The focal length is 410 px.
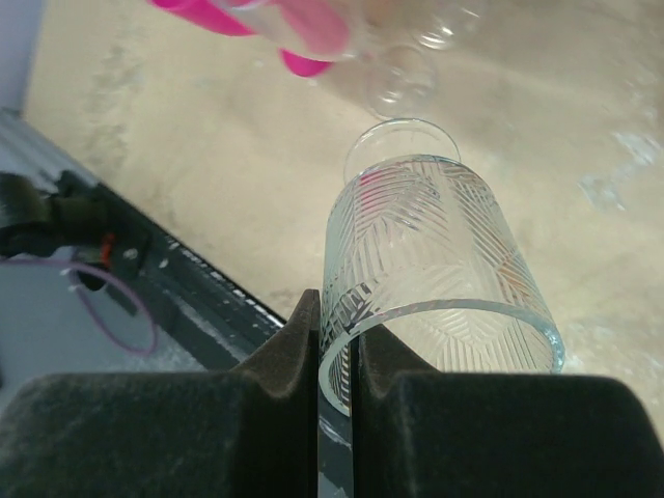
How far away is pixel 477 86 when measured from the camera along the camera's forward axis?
33.2 centimetres

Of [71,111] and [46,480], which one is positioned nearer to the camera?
[46,480]

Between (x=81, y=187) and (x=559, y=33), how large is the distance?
595mm

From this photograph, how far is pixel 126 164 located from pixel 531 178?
1.600 feet

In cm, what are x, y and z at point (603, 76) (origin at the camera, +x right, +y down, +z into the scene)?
(19.3, -13.0, 29.3)

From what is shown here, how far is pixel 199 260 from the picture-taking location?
487 mm

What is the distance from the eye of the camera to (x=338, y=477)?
1.313 ft

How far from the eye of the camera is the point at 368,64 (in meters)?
0.372

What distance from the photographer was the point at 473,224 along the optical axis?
0.408 ft

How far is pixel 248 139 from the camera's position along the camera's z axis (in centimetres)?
44.1

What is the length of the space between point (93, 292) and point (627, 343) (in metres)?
0.631

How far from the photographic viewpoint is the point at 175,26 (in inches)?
18.64

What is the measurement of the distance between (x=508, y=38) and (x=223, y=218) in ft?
1.087

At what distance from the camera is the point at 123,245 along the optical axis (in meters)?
0.532

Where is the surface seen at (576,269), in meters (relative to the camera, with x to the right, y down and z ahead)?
(0.183, 0.011, 0.312)

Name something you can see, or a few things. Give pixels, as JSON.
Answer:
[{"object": "wine glass", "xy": [425, 259]}]

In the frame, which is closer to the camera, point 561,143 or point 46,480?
point 46,480

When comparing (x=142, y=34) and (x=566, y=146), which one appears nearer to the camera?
(x=566, y=146)
